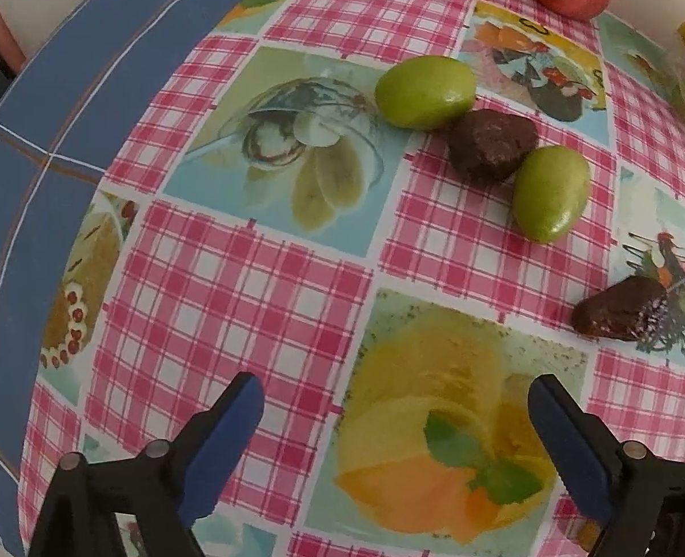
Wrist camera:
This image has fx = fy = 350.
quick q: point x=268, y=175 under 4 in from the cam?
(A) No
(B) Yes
(A)
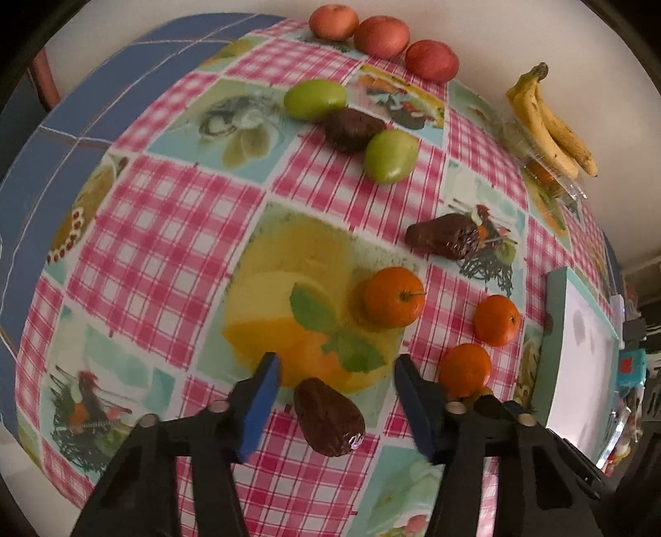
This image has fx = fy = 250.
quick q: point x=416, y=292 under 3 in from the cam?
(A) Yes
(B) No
(B)
